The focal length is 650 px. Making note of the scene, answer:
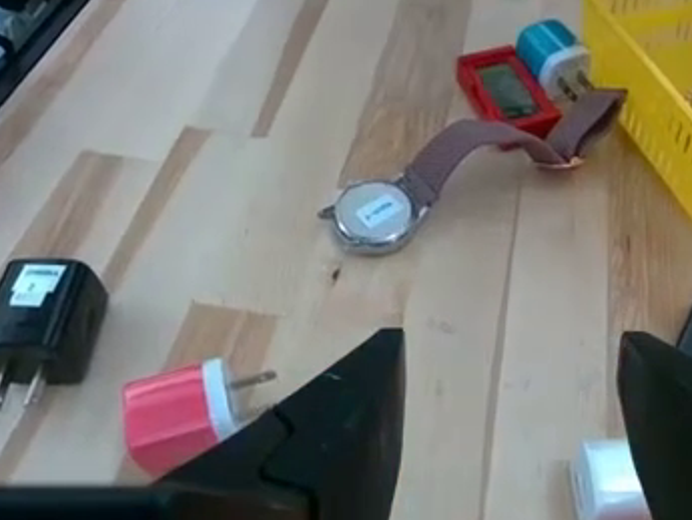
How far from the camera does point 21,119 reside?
36.4 centimetres

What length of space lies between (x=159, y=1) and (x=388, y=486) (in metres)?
0.398

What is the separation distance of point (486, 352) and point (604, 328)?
0.175 ft

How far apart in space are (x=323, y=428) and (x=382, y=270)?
223 mm

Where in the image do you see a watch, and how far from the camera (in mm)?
(410, 185), 305 mm

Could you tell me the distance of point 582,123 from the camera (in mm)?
309

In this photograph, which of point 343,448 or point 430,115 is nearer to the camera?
point 343,448

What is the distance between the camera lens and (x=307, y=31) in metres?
0.397

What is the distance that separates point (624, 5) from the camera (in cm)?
33.5

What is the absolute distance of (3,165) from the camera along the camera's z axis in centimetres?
34.5

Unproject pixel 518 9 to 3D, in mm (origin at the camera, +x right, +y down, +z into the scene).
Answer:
(110, -160, 400)

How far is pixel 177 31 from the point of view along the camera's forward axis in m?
0.402

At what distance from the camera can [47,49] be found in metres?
0.398

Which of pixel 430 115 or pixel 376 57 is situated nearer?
pixel 430 115

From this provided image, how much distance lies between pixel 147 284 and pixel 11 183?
0.095m

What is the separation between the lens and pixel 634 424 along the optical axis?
0.302 feet

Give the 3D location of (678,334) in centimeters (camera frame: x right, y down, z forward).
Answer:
(14.3, 3.2, 26.2)

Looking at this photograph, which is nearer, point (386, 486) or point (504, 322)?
point (386, 486)

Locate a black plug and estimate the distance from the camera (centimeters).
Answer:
(33,316), 25.6 centimeters
